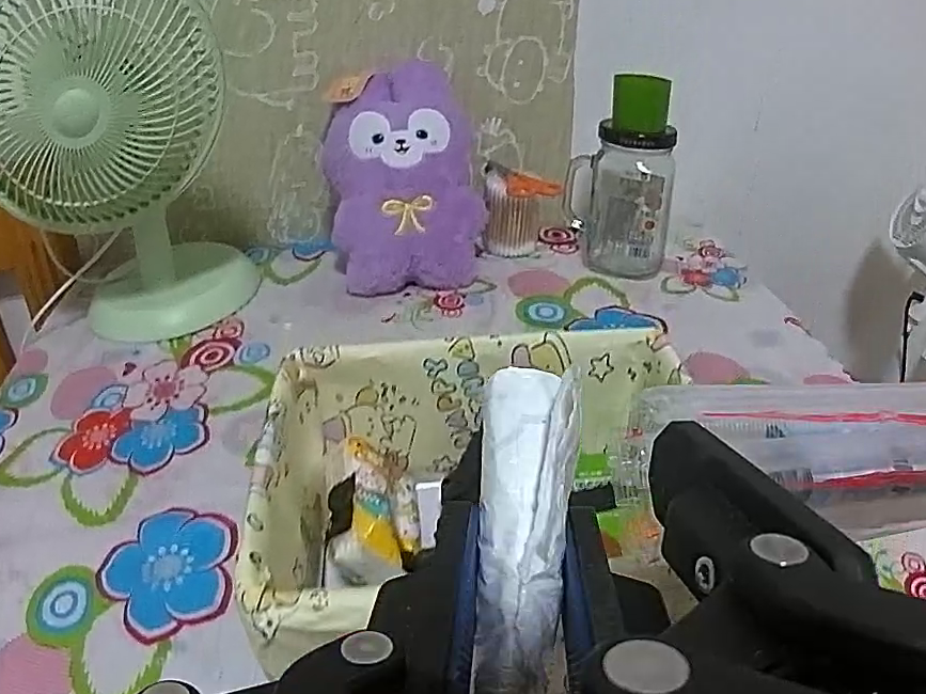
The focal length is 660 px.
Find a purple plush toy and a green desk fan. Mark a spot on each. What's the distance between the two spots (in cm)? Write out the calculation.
Purple plush toy: at (395, 153), depth ≈ 54.4 cm
Green desk fan: at (87, 95), depth ≈ 34.5 cm
Gap in the image plane ≈ 18.1 cm
Depth gap = 54.4 - 34.5 = 19.9 cm
Straight-line distance = √(gap in the image plane² + depth gap²) = √(18.1² + 19.9²) = 26.9 cm
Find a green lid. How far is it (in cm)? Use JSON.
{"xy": [639, 95], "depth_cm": 52.5}
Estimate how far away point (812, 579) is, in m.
0.062
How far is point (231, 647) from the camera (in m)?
0.270
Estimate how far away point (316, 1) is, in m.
0.544
